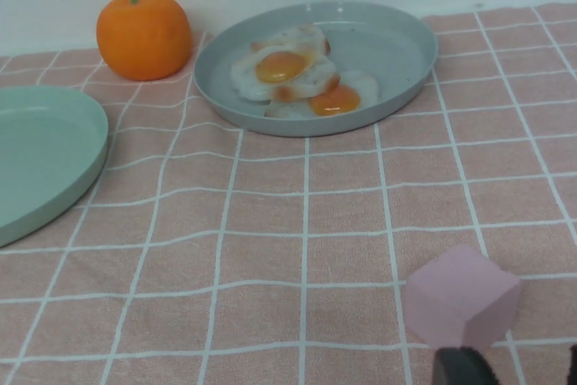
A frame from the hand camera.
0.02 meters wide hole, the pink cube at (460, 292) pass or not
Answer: no
